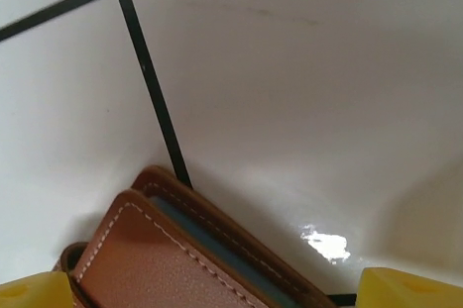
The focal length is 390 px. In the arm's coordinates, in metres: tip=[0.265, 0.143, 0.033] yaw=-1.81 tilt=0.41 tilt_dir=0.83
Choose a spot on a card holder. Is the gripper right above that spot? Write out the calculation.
Card holder: pixel (181, 297)
Where the gripper would land: (221, 276)
Gap right in the image: about -0.011 m
Gap up in the image: about -0.008 m
Image right, in the arm's axes = (cos(yaw), sin(yaw)) = (cos(-1.81), sin(-1.81)) = (-0.237, -0.972)
Image up, in the arm's axes = (-sin(yaw), cos(yaw)) = (0.972, -0.237)
Move = gap right * image right + gap up * image up = -0.011 * (-0.237, -0.972) + (-0.008) * (0.972, -0.237) = (-0.005, 0.013) m
Goal = tip + move = (0.265, 0.143) + (-0.005, 0.013) = (0.260, 0.156) m
Length of the move = sqrt((-0.005)^2 + 0.013^2) = 0.014 m
Lined up (within 0.02 m)? 0.014 < 0.02, so yes
